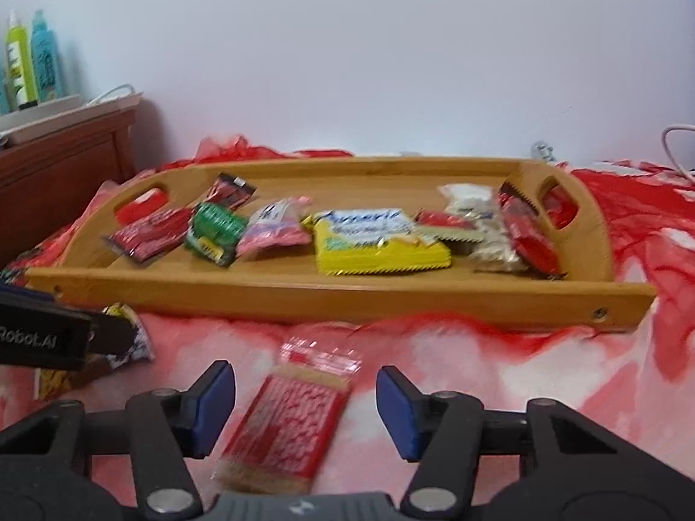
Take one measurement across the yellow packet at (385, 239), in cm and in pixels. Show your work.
True size ≈ 6.8 cm
Edge pixels: (314, 243), (432, 238)
Size in pixels = √((432 − 314)² + (243 − 238)²) = 118 px
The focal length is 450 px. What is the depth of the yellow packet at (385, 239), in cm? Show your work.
Depth = focal length × true size ÷ size in pixels = 450 × 6.8 ÷ 118 = 25.9 cm
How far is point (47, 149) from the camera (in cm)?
49.6
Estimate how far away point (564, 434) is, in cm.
7.5
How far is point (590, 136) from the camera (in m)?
0.575
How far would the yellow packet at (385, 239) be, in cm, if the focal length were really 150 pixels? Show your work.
Depth = focal length × true size ÷ size in pixels = 150 × 6.8 ÷ 118 = 8.6 cm
